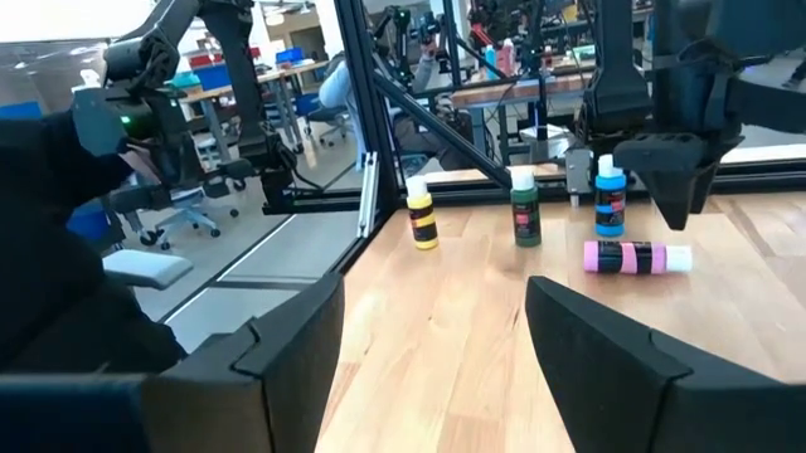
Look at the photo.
Operator: What is the 3D position of the pink paint bottle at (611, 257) relative to the camera, given as x, y, z in inches with axes x right, y down, z forward?
Robot: (8.7, 1.4, 16.9)
